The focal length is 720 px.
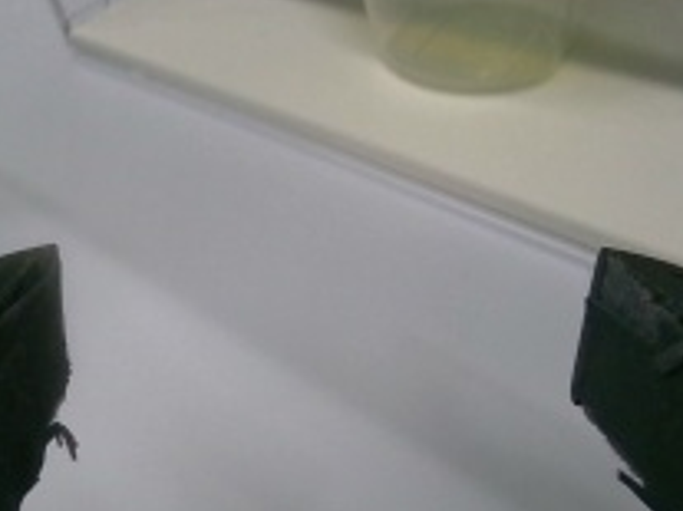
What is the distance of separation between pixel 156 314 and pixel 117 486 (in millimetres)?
60

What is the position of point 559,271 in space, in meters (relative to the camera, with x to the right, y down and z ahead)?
(0.066, 0.005, 0.231)

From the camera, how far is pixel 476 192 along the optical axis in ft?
0.794

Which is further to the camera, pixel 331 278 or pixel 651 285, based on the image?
pixel 331 278

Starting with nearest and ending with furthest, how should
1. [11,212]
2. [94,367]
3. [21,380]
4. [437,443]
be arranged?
[21,380] < [437,443] < [94,367] < [11,212]

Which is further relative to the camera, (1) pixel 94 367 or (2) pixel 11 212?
(2) pixel 11 212

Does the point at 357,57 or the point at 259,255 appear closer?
the point at 259,255

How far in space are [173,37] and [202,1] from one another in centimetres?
3.3

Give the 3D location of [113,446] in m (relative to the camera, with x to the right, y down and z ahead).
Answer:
(-0.065, 0.054, 0.197)

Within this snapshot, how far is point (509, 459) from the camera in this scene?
0.188 metres

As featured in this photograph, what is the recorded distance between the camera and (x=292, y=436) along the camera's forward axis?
0.196 m

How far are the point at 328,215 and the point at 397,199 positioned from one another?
25 millimetres

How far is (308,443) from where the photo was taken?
194mm

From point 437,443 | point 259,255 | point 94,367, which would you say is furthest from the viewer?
point 259,255

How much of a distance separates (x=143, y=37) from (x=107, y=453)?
8.37 inches

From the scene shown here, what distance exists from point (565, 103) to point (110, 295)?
0.567 ft

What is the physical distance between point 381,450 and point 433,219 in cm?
9.0

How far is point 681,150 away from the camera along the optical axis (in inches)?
9.51

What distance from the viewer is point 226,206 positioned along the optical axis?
266mm

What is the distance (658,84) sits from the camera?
26.8cm

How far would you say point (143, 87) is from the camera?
1.079ft

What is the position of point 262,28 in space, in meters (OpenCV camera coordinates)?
(-0.037, -0.104, 0.326)

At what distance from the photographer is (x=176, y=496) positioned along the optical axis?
185mm
